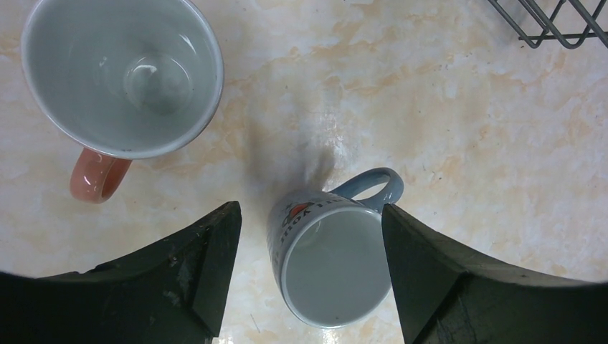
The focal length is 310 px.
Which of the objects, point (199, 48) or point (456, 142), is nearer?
point (199, 48)

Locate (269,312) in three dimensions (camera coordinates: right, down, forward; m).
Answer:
(-0.032, 0.114, 0.251)

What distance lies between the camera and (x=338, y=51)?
23.2 centimetres

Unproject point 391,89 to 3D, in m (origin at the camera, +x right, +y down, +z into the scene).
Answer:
(0.067, -0.067, 0.251)

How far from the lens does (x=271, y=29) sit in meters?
0.214

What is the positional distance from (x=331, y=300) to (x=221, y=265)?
3.43 inches

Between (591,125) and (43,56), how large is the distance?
463mm

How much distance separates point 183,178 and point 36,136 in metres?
0.085

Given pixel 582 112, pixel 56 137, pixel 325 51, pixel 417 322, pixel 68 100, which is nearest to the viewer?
pixel 417 322

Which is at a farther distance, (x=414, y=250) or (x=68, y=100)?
(x=68, y=100)

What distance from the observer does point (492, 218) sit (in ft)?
1.023

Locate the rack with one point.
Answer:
(552, 21)

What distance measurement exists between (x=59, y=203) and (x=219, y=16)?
6.15 inches

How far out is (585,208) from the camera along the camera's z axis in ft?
1.167

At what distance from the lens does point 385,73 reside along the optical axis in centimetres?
24.7

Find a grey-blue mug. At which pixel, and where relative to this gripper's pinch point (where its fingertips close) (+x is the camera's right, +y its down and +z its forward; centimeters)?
(330,266), offset (1.5, 4.4, 5.8)

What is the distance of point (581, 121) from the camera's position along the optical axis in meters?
0.329

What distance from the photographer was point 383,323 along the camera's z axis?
29.0 centimetres

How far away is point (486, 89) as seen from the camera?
0.282 m
